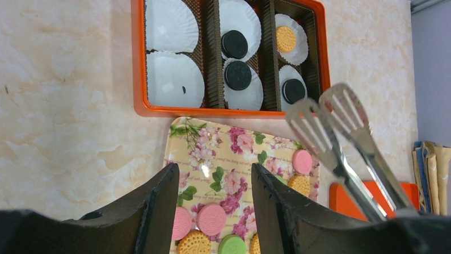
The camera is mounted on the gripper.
Input: If the orange cookie at 286,38 slid steadily leftward across the picture while the pink cookie at 211,217 stayed put, would their side-to-side gap shrink at first?
Output: yes
Input: In the camera's view, which way would the orange cookie at 286,38 need to slide to line up with the pink cookie at 211,217: left or right?
Output: left
